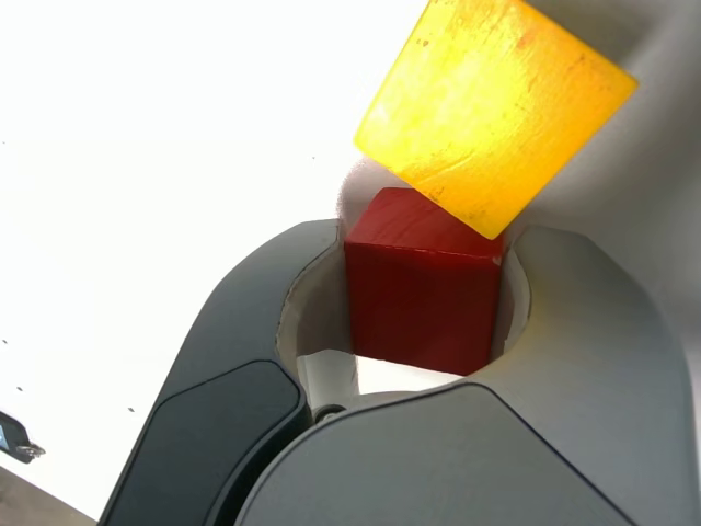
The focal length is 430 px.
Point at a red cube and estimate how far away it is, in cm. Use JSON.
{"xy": [422, 273], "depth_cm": 10.5}
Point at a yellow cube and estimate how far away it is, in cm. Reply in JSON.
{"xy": [493, 95], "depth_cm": 8.4}
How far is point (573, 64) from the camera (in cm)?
7.7
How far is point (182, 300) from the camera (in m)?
0.211
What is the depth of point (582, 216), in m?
0.126
